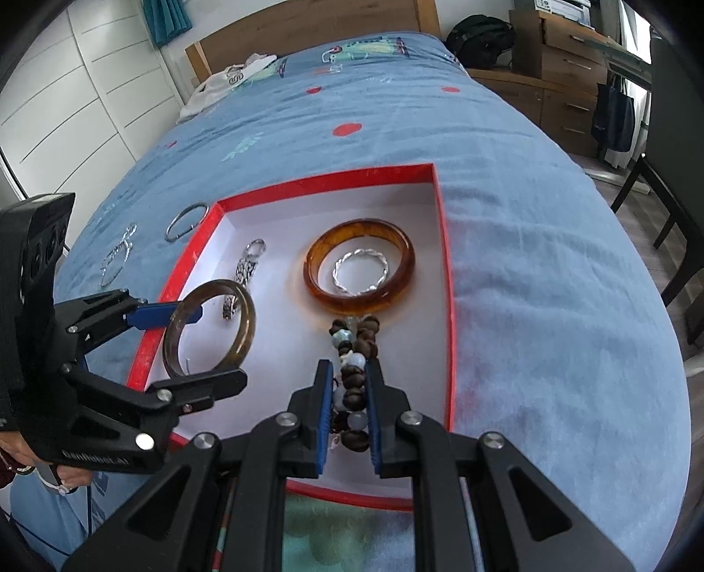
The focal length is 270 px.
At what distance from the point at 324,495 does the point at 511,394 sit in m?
0.100

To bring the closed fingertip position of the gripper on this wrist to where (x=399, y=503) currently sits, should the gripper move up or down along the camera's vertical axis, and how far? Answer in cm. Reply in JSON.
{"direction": "down", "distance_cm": 3.9}

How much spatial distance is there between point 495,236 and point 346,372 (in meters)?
0.142

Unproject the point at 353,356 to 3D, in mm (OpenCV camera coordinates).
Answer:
(2, 27, 119)

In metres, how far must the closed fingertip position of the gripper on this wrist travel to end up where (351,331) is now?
0.022

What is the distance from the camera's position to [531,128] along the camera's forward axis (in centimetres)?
29.1

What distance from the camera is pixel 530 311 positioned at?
0.133 metres

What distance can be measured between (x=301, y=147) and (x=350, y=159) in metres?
0.106

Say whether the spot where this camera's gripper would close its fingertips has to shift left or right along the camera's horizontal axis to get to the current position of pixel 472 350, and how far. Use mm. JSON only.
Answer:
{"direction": "right", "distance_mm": 65}

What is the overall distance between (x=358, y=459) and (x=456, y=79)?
2.709ft

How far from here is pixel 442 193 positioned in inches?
8.12

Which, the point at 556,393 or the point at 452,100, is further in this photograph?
the point at 452,100

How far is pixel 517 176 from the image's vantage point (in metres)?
0.207

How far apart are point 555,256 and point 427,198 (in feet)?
0.348

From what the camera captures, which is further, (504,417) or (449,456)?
(504,417)

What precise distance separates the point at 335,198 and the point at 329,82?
647 mm

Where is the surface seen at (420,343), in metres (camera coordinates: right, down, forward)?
(0.040, 0.025, 0.142)

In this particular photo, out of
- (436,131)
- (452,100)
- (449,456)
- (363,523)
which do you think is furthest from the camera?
(452,100)

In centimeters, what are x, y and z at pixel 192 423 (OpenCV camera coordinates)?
(-10.5, 8.6, 14.7)

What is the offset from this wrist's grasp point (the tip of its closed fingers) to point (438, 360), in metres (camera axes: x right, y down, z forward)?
(0.046, -0.003, 0.004)

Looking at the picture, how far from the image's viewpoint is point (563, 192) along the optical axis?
0.623ft

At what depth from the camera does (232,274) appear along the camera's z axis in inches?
8.66

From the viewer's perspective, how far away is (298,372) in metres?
0.153

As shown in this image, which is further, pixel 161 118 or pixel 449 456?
pixel 161 118

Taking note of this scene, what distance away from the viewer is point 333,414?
0.105m

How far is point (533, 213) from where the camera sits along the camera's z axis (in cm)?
17.6

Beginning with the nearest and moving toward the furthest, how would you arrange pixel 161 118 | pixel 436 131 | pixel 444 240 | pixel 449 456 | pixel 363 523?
pixel 449 456 → pixel 363 523 → pixel 444 240 → pixel 436 131 → pixel 161 118
